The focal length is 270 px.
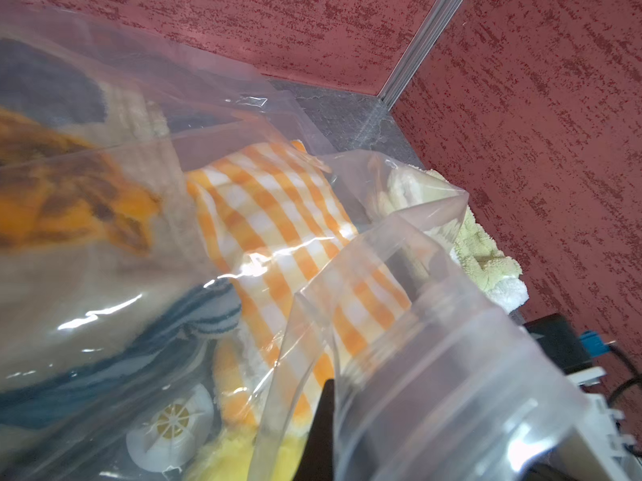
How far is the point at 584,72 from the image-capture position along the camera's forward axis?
1.310 feet

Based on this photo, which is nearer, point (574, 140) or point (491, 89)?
point (574, 140)

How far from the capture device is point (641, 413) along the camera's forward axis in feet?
1.359

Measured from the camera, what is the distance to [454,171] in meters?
0.596

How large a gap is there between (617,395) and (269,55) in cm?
82.0

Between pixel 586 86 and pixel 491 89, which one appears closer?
pixel 586 86

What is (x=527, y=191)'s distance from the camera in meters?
0.490

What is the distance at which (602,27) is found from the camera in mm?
375

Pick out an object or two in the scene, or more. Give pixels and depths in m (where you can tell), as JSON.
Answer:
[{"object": "blue-striped cloth", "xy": [206, 316]}, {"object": "round white valve", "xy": [170, 433], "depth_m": 0.182}]

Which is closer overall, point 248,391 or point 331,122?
point 248,391

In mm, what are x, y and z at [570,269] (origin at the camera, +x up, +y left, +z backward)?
(-48, -451, -456)

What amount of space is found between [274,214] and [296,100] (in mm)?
333

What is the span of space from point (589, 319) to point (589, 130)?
306mm

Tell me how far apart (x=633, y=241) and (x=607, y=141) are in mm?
152

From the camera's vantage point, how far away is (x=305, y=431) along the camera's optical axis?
7.51 inches

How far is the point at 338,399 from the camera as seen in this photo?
0.268 feet

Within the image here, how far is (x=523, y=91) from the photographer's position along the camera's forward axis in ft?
1.534

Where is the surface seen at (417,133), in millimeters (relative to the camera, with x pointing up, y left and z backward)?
(250, -243, -655)
